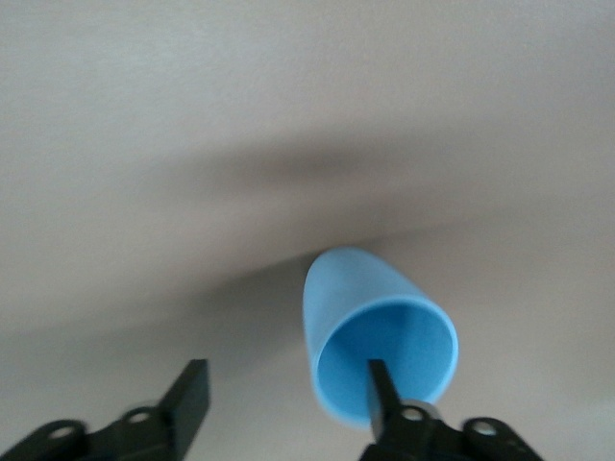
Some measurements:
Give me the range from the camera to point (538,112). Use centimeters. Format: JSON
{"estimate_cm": 26.9}
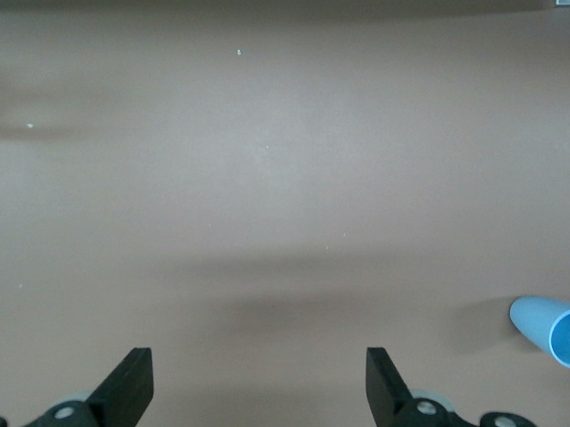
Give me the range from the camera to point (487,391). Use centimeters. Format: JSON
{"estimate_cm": 58.1}
